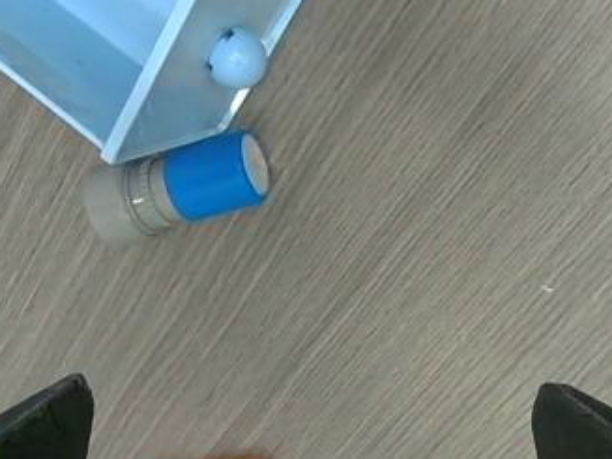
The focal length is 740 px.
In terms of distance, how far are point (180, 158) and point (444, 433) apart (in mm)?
146

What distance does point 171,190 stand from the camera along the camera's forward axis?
0.880 feet

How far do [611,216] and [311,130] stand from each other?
111 mm

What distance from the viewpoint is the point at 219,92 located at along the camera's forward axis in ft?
0.862

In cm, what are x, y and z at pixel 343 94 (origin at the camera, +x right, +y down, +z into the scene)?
(1.4, -4.8, 27.1)

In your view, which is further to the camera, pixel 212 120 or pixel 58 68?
pixel 212 120

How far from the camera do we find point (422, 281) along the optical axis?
274 millimetres

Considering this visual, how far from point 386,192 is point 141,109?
98 millimetres

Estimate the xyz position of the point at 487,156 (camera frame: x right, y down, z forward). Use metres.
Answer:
(0.064, -0.025, 0.259)

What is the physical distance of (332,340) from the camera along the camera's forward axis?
0.290m

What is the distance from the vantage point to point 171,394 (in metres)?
0.318

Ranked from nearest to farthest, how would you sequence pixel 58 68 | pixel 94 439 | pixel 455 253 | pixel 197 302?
pixel 58 68
pixel 455 253
pixel 197 302
pixel 94 439

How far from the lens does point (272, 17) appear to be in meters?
0.261

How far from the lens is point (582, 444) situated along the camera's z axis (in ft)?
0.385

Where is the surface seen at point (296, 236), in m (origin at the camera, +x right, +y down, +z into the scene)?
(-0.003, 0.003, 0.287)

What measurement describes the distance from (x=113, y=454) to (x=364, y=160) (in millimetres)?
180

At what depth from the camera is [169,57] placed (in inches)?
8.18

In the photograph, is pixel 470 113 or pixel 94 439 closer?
pixel 470 113

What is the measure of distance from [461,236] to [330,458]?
0.109 m

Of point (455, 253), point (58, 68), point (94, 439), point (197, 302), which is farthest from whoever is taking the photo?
point (94, 439)

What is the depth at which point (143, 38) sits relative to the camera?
28.8 centimetres
